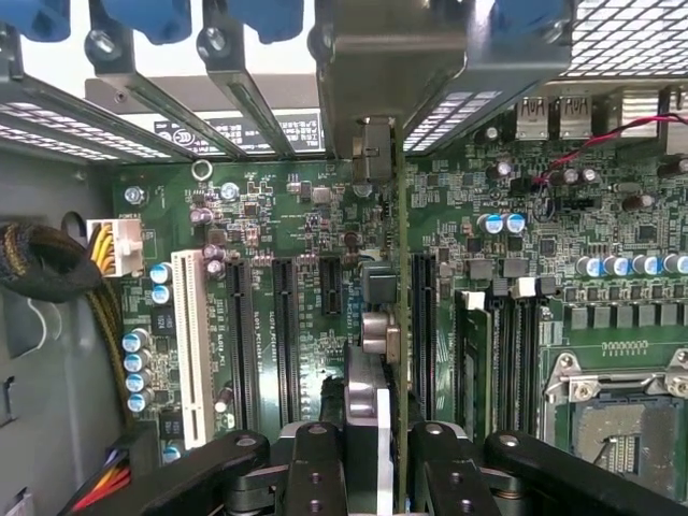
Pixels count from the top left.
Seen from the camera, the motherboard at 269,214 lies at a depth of 18.6 centimetres.
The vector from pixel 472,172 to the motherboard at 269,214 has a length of 9.1 centimetres.
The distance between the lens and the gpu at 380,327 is 12.8 centimetres.
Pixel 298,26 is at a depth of 7.1 centimetres.
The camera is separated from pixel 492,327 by 19.0 centimetres.
